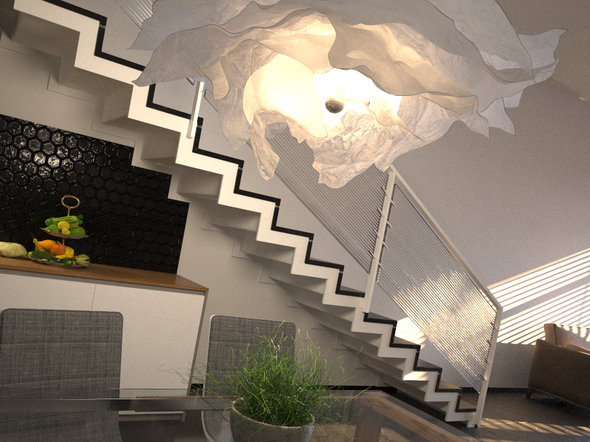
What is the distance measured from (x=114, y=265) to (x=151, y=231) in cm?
35

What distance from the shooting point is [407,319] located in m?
5.28

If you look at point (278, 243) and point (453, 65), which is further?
point (278, 243)

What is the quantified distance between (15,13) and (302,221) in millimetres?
2453

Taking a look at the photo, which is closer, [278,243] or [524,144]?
[278,243]

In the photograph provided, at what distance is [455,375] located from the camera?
225 inches

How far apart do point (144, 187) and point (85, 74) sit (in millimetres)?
955

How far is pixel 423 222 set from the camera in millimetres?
3961

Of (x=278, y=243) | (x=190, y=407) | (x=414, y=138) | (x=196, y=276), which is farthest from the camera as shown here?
(x=196, y=276)

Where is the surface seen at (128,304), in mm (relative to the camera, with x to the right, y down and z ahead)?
(-991, 495, 3190)

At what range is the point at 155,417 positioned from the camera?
155cm

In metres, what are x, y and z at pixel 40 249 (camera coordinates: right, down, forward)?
(-1.50, 0.17, 3.17)

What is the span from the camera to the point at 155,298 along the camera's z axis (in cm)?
327

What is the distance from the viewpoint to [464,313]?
429cm

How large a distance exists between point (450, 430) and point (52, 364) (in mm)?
1429

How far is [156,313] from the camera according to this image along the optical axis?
3.28m

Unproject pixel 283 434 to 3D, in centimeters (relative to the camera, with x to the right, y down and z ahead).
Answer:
(-3, 55, 136)

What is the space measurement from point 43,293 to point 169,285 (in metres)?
0.71

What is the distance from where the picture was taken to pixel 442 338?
165 inches

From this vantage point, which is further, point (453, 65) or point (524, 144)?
point (524, 144)

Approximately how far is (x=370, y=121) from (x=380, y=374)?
13.0ft

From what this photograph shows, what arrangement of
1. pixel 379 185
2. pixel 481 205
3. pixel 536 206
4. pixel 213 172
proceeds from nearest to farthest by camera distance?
1. pixel 213 172
2. pixel 379 185
3. pixel 481 205
4. pixel 536 206

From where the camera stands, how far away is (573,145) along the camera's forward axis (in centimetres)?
650
